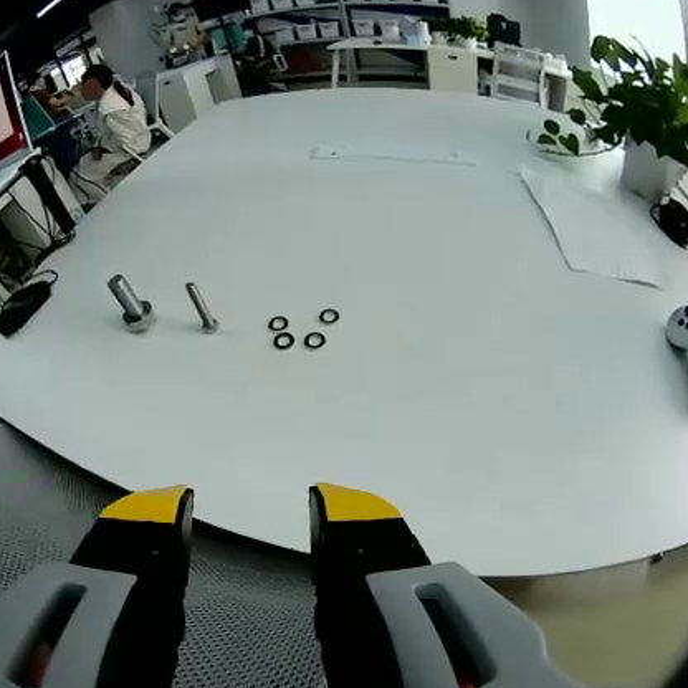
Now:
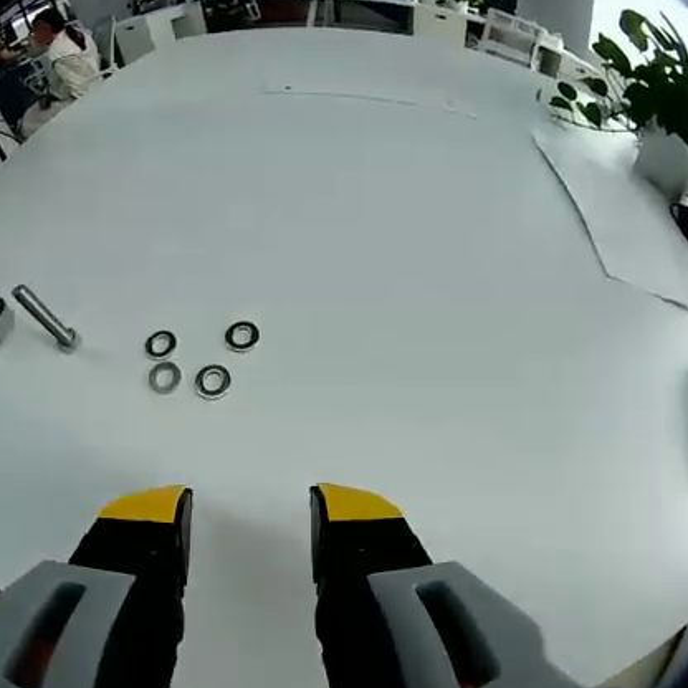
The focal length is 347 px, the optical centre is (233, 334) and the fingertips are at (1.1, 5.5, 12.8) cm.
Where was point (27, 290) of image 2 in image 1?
[194, 286]
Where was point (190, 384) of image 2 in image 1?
[301, 343]
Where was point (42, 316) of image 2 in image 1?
[200, 307]
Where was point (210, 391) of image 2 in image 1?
[314, 346]
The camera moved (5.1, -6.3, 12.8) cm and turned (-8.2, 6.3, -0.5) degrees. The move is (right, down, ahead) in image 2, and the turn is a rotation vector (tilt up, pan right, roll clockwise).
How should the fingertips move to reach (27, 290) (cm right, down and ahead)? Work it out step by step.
In image 1: (194, 286)
Lens distortion: too large to triangulate
Estimated depth ≈ 17.8 cm
Right of the camera ≈ -12.2 cm
Down from the camera ≈ -2.6 cm
From the fingertips = (right, down, depth) − fingertips = (-12.2, -2.6, 17.8) − (1.1, 5.5, 12.8) = (-13.3, -8.1, 5.0) cm
Between the fingers? no
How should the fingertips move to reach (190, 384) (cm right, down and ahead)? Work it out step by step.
In image 1: (301, 343)
Lens distortion: small
With the camera's turn undone = (301, 343) rotated by (8.2, -6.3, 0.5) degrees = (262, 294)
Disparity in y = 294 − 384 = -90 px
Pixels from centre = 294 − 334 = -40 px
Depth = (focal length × move down − pixels from centre × move ahead) ÷ disparity = (347 × (-6.3) − (-40) × 12.8) ÷ (-90) = (-2186.1 − (-512)) ÷ (-90) = -1674.1 ÷ (-90) = 18.6 cm
Right of the camera = (x − centre x) × depth ÷ focal length = (190 − 233) × 18.6 ÷ 347 = -2.3 cm
Down from the camera = (y − centre y) × depth ÷ focal length = (384 − 334) × 18.6 ÷ 347 = 2.7 cm
From the fingertips = (right, down, depth) − fingertips = (-2.3, 2.7, 18.6) − (1.1, 5.5, 12.8) = (-3.4, -2.8, 5.8) cm
Between the fingers? no
